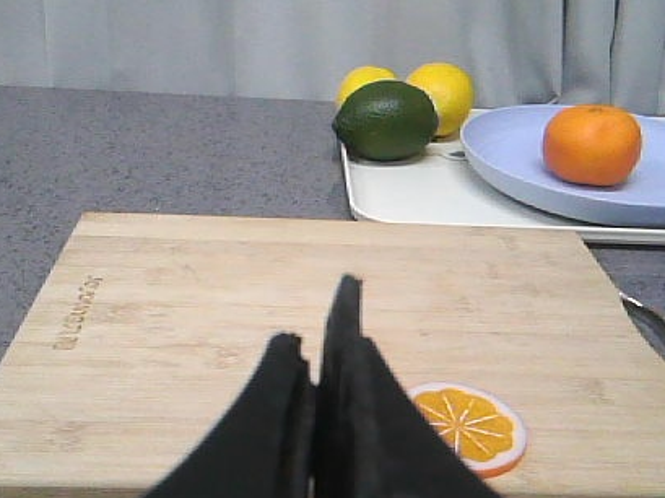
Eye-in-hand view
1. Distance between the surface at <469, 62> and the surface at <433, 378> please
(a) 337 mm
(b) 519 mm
b
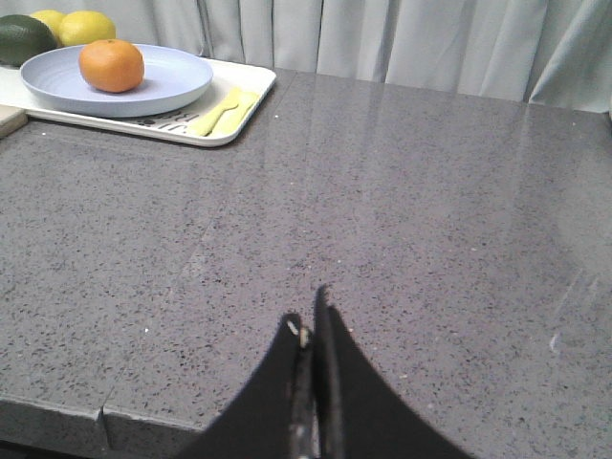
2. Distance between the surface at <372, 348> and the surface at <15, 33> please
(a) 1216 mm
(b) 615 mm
b
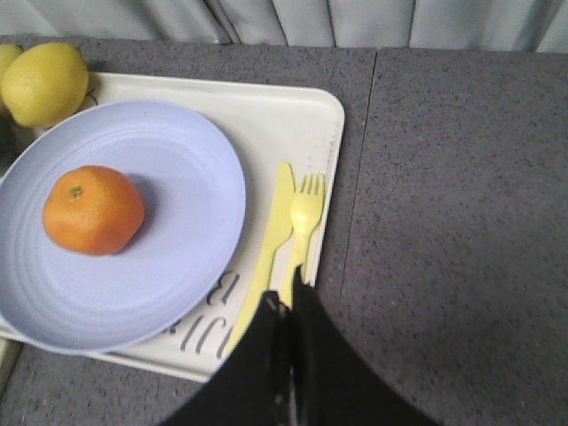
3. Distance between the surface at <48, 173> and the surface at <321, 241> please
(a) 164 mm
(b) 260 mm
b
